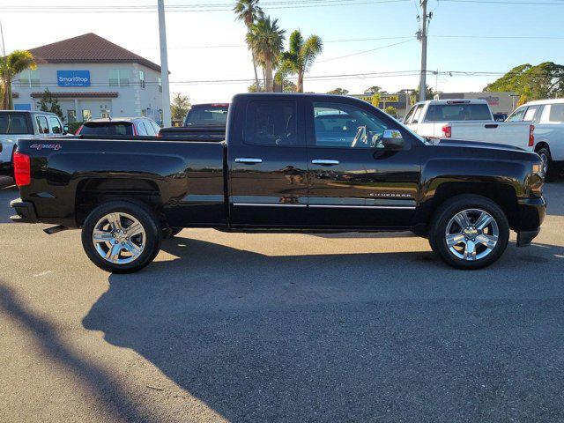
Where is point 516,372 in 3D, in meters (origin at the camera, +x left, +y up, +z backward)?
(-1.59, -1.09, -3.29)

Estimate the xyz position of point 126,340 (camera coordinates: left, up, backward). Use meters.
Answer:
(1.22, -1.02, -3.83)

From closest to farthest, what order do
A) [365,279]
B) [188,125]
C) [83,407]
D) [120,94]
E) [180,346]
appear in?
[83,407] < [180,346] < [365,279] < [188,125] < [120,94]

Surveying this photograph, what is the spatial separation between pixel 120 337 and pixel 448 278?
3.38 metres

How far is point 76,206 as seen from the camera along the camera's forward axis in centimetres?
550

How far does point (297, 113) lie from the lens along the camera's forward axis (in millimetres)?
5504

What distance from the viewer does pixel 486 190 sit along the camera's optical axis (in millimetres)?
5652

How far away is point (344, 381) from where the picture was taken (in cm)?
320

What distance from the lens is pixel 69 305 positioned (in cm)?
457

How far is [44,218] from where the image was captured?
5469mm

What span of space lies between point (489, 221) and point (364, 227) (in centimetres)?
139

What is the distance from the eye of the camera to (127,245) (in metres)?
5.46

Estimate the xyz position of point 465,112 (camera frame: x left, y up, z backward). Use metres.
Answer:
(-5.00, 2.70, -13.27)

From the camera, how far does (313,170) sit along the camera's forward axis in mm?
5363

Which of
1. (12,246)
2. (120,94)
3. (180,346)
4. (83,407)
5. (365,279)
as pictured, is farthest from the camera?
(120,94)

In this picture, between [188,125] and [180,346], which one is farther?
[188,125]

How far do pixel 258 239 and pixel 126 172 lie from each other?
7.99 ft

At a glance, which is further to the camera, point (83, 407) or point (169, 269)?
point (169, 269)

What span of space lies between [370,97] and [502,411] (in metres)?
59.7

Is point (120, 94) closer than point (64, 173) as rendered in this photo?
No

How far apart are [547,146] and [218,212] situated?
10286 mm

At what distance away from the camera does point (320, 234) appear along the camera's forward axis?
7465 millimetres

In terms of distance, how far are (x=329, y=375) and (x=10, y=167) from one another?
11.6 metres
